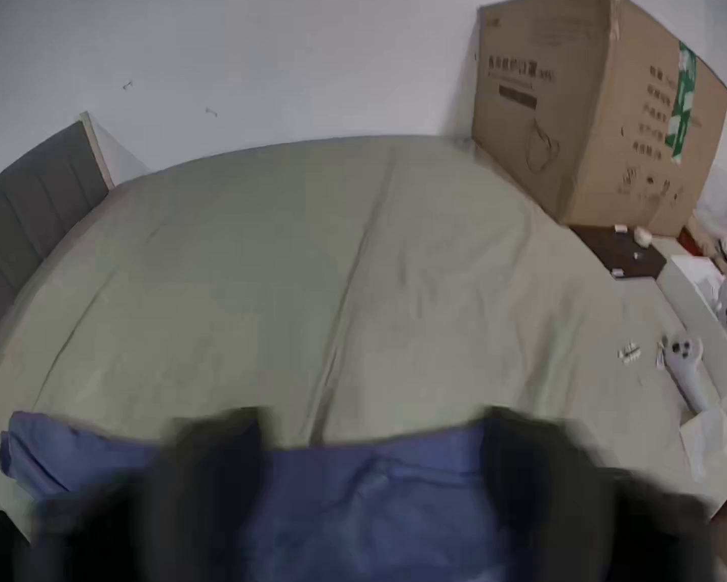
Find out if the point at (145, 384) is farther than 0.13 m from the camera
Yep
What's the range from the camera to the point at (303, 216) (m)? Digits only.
0.518
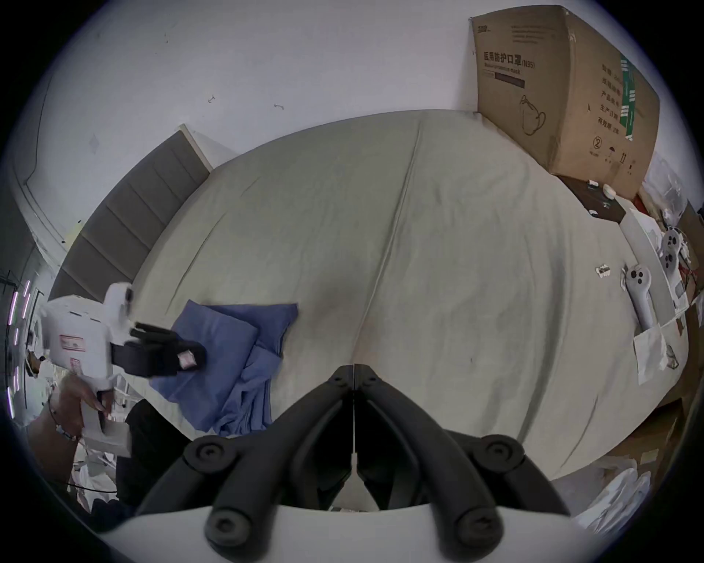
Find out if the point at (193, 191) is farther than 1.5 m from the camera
Nope
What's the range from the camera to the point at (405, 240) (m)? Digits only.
0.305
